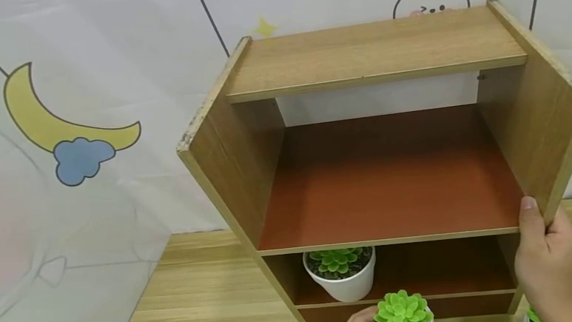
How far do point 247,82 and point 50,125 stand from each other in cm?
36.0

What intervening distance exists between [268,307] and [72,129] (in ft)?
1.43

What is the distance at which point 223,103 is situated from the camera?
0.39 metres

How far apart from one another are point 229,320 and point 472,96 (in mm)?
551

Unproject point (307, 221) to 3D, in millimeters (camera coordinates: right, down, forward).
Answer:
(25, 78, 419)

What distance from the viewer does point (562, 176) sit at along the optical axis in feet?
0.90

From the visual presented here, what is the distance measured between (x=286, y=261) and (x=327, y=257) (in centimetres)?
8.6

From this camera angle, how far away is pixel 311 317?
0.53 meters

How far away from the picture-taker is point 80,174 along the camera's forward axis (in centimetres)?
63.9

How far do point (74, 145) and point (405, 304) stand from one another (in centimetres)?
55.6

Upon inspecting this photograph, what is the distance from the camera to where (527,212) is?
32.1 centimetres

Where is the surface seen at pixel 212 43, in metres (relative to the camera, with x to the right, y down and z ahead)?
(-0.093, -0.172, 0.522)

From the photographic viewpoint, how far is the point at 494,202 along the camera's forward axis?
36.3 cm

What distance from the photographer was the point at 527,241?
12.43 inches

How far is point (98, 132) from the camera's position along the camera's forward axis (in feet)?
2.12

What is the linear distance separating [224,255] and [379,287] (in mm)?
315

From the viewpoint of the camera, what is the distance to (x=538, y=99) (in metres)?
0.30

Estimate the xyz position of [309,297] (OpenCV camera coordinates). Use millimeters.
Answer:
(32, 213, 502)
